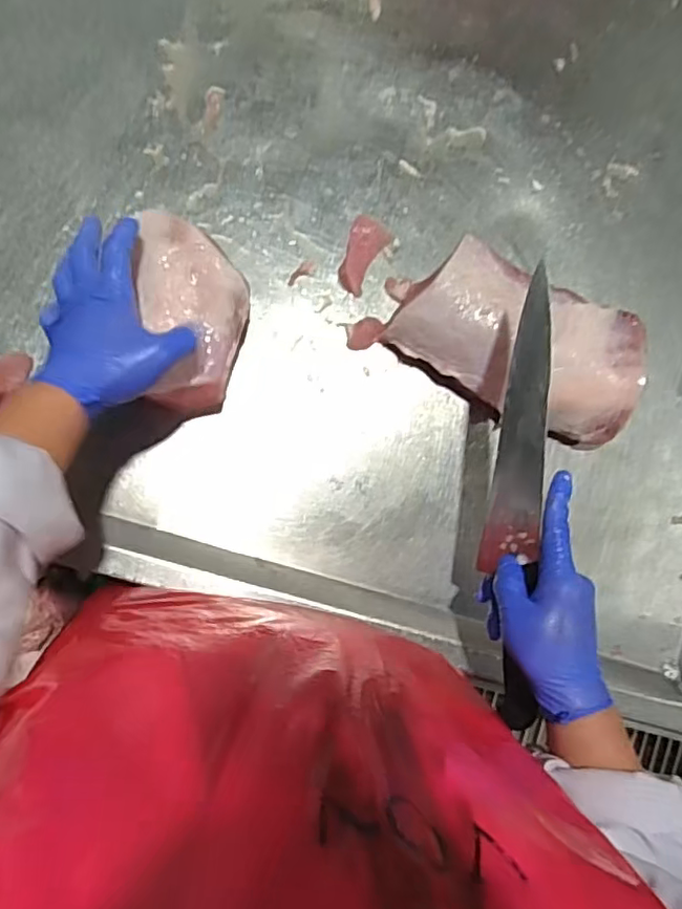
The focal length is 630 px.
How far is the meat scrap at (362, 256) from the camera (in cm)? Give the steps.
Opposite edges: (379, 221), (340, 286)
Actual size ~ 7.0 cm
Size in pixels = sqrt((379 - 340)**2 + (286 - 221)**2) = 76 px
Distance from the camera = focal length * actual size / size in pixels = 630 * 7.0 / 76 = 58.0 cm
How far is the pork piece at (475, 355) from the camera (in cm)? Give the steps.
Opposite edges: (387, 283), (641, 395)
Actual size ~ 25.2 cm
Size in pixels = sqrt((641 - 387)**2 + (395 - 283)**2) = 278 px
Distance from the camera = focal length * actual size / size in pixels = 630 * 25.2 / 278 = 57.1 cm
